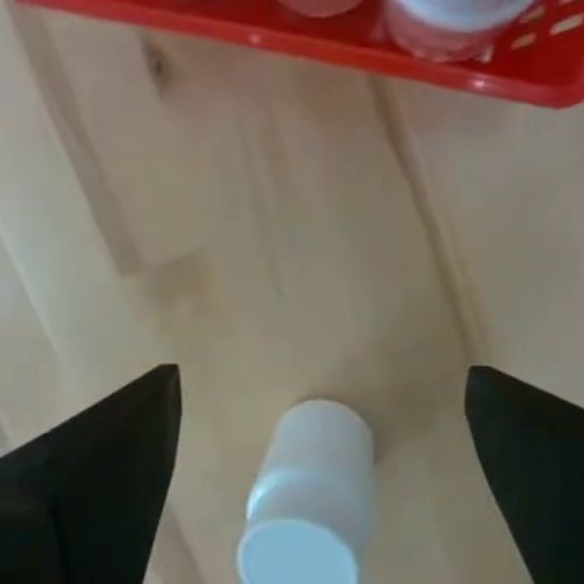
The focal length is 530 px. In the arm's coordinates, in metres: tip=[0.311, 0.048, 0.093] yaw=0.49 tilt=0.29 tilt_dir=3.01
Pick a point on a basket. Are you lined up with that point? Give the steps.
Basket: at (542, 67)
Spot straight below the gripper: (364, 306)
Offset right in the picture ≈ 0.046 m
Offset up in the picture ≈ 0.069 m
Picture right, in the arm's axes = (cos(yaw), sin(yaw)) = (cos(0.49), sin(0.49)) = (0.882, 0.471)
Picture up, in the arm's axes = (-sin(yaw), cos(yaw)) = (-0.471, 0.882)
Move = offset right × picture right + offset up × picture up = 0.046 × (0.882, 0.471) + 0.069 × (-0.471, 0.882) = (0.008, 0.083) m
Goal = tip + move = (0.311, 0.048) + (0.008, 0.083) = (0.319, 0.131) m
Distance to move = √(0.008² + 0.083²) = 0.083 m
Lined up (within 0.02 m)? 0.083 ≥ 0.02, so no
